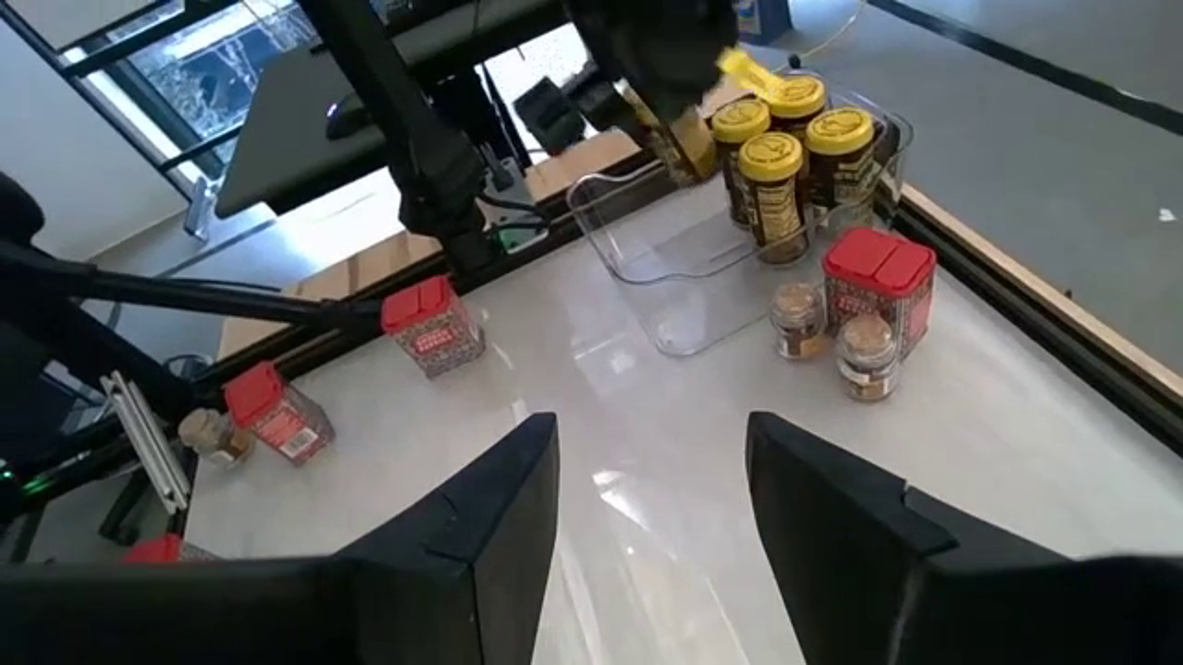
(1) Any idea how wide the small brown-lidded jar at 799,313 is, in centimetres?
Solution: About 3.8 cm.
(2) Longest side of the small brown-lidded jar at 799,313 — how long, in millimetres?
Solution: About 60 mm.
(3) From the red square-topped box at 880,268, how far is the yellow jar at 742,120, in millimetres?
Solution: About 186 mm.
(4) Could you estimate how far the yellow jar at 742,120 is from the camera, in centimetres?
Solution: About 51.1 cm.
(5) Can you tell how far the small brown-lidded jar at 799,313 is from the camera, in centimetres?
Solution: About 44.3 cm.
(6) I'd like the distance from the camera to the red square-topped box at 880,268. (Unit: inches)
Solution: About 16.0 in.
